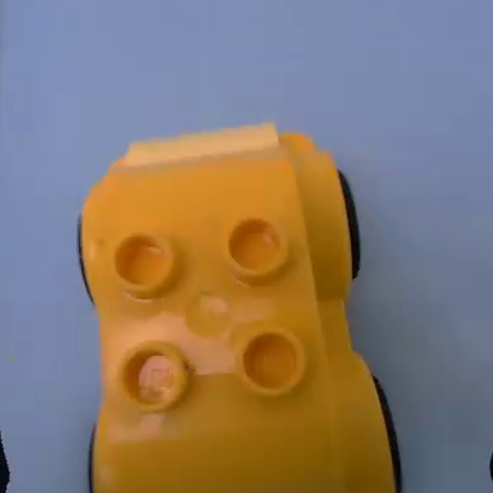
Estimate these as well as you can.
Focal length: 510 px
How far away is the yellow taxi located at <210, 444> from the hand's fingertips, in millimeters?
22 millimeters.
